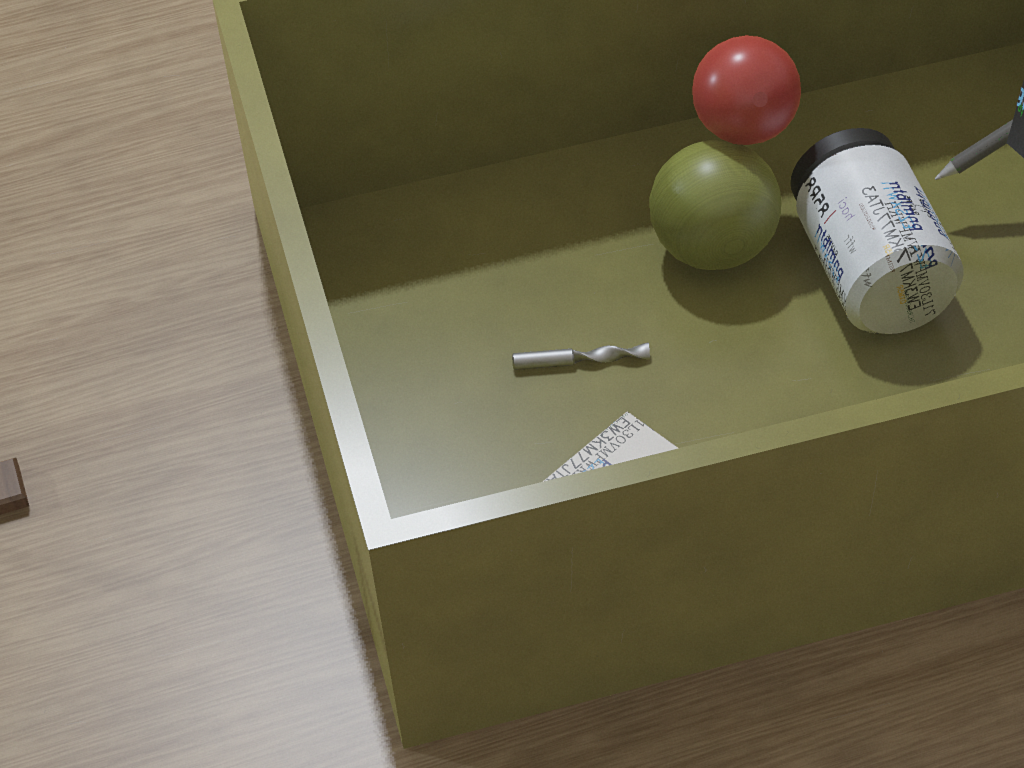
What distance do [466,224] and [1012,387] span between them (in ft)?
1.39

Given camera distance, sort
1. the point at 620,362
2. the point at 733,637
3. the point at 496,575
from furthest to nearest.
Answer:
the point at 620,362, the point at 733,637, the point at 496,575

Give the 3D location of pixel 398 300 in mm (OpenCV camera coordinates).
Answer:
(-66, -49, 1378)

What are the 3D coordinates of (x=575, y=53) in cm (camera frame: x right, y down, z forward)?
(3.8, -19.6, 139.6)

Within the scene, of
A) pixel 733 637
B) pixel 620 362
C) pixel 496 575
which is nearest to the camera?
pixel 496 575

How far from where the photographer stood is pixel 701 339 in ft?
4.41

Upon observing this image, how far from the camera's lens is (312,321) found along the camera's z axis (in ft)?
3.76

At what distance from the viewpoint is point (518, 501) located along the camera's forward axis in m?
1.07

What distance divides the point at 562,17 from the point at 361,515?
16.55 inches

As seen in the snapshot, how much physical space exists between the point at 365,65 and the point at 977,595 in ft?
1.51

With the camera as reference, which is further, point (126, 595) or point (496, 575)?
point (126, 595)

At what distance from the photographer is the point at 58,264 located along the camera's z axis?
4.649 feet

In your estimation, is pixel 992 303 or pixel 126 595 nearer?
pixel 126 595

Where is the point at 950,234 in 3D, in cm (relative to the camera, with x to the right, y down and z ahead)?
(25.8, -8.8, 138.7)

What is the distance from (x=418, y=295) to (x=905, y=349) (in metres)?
0.28

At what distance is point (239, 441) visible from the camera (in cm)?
132.0

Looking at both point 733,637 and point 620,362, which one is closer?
point 733,637

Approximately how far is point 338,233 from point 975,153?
37.8 centimetres

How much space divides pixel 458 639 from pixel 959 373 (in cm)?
35.9

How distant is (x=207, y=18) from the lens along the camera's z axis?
61.18 inches

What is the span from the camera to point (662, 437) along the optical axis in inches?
49.82

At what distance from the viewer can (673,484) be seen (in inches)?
42.50

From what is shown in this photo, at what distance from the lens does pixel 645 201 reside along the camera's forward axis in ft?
4.65
